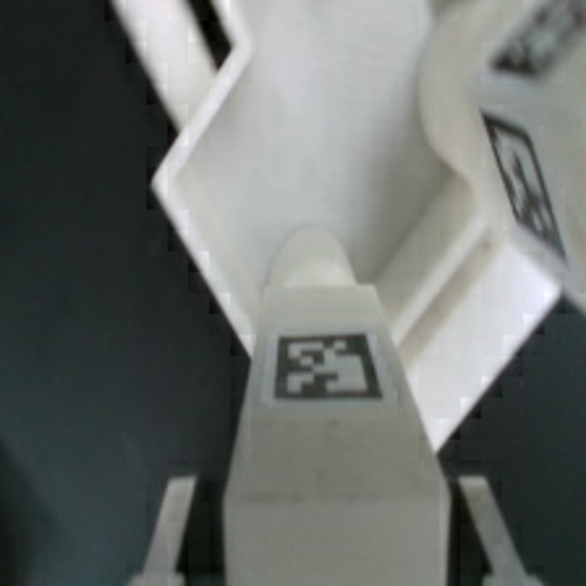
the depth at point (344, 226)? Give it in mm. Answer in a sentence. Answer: The range from the camera to point (344, 226) is 150 millimetres.
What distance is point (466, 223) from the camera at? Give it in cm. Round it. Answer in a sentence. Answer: Measured from the camera, point (466, 223) is 13 centimetres away.
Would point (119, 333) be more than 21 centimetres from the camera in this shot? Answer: No.
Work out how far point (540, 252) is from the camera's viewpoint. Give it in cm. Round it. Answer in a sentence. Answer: From the viewpoint of this photo, point (540, 252) is 10 centimetres away.
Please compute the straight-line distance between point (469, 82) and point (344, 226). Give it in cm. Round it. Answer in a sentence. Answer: The distance from point (469, 82) to point (344, 226) is 6 centimetres.
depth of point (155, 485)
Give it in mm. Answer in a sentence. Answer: In this image, the depth of point (155, 485) is roughly 165 millimetres.
